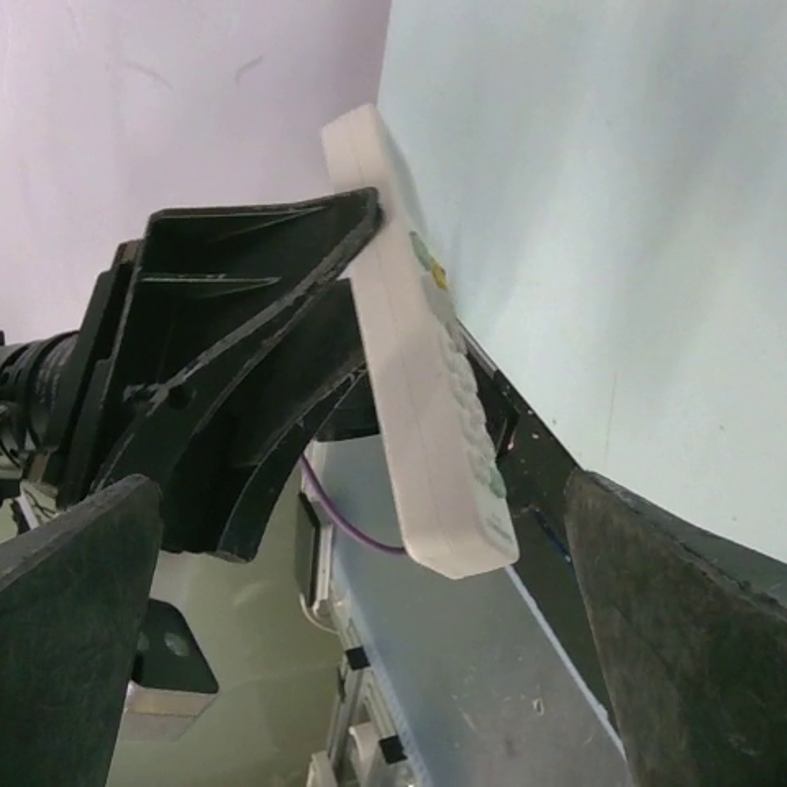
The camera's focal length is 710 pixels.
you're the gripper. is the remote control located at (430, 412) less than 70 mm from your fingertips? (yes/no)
Yes
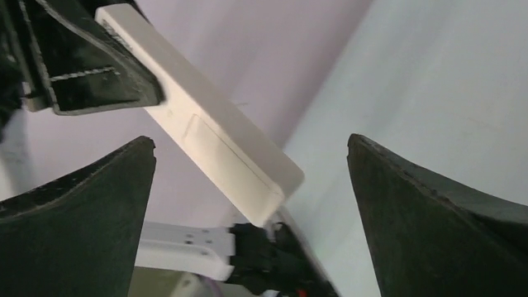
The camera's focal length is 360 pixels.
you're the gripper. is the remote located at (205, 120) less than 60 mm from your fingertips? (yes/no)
Yes
